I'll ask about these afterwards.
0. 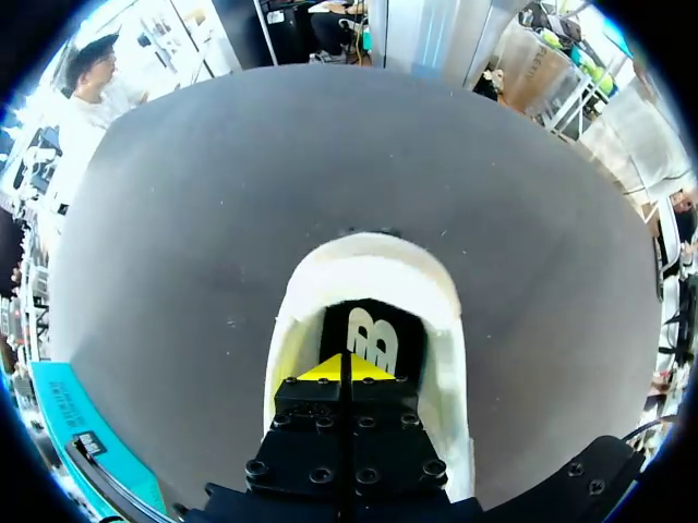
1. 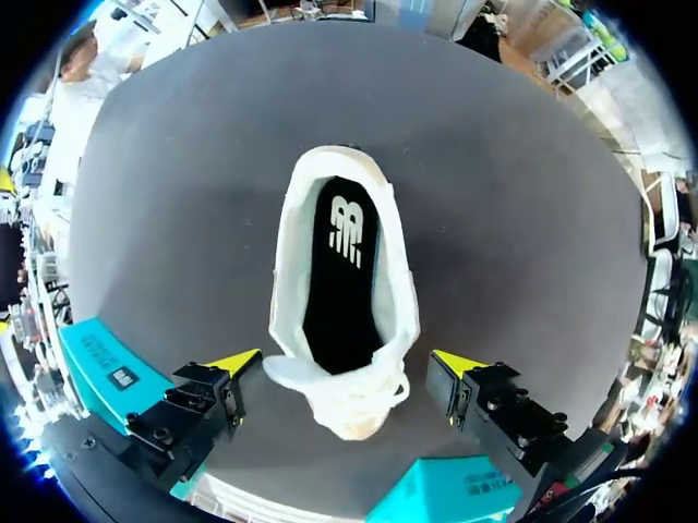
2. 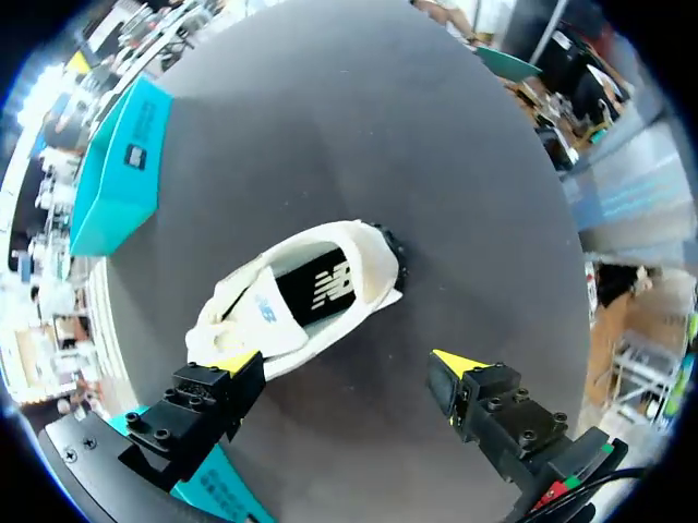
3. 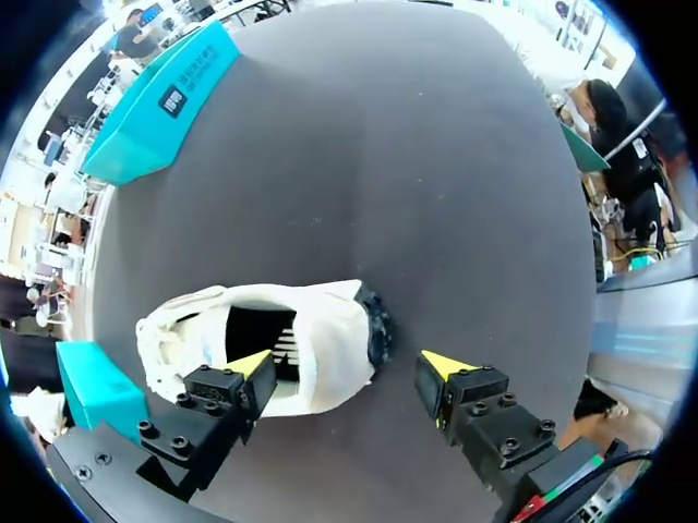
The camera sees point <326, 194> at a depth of 228 millimeters.
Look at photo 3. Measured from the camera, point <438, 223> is 205 millimeters away.
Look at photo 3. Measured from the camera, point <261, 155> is 253 millimeters away.
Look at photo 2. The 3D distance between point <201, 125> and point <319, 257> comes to 372 millimeters.
